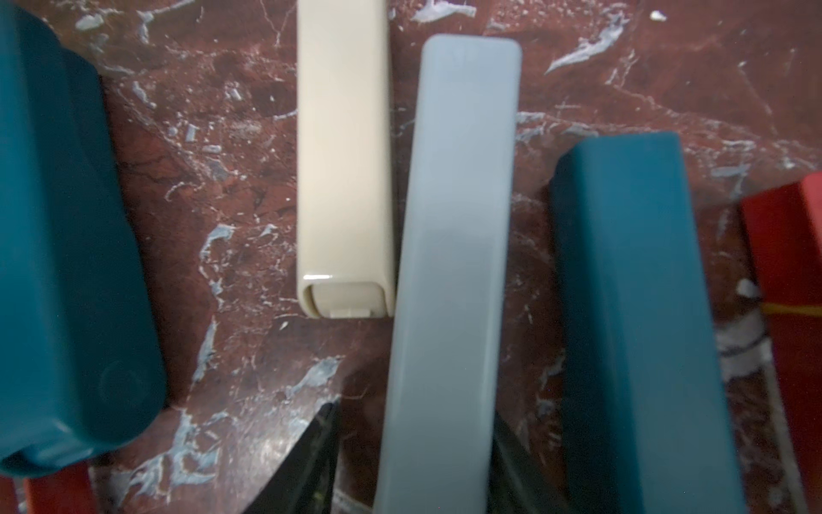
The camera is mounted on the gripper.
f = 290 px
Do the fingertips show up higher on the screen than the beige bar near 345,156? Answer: no
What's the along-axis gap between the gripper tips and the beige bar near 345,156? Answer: ~20 mm
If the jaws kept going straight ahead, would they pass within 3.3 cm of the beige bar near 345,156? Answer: no
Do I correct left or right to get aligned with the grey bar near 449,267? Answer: right
